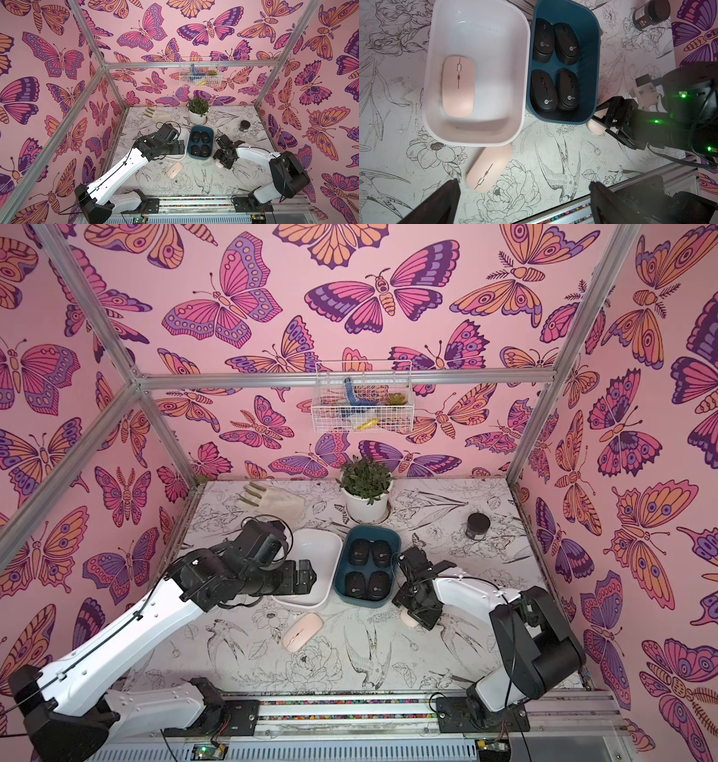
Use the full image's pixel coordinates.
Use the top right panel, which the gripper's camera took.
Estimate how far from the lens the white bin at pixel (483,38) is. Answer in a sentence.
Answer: The white bin at pixel (483,38) sits 0.291 m from the camera.
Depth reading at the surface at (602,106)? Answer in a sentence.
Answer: Looking through the camera, the surface at (602,106) is about 0.339 m away.
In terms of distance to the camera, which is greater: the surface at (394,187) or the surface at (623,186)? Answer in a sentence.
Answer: Of the two, the surface at (394,187) and the surface at (623,186), the farther is the surface at (623,186).
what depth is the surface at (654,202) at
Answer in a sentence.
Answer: The depth of the surface at (654,202) is 0.405 m.
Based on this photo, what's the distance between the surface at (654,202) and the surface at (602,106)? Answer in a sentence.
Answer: Measured in 3D, the distance from the surface at (654,202) to the surface at (602,106) is 0.295 m.
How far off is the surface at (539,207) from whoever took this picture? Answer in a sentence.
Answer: The surface at (539,207) appears at a camera distance of 0.330 m.
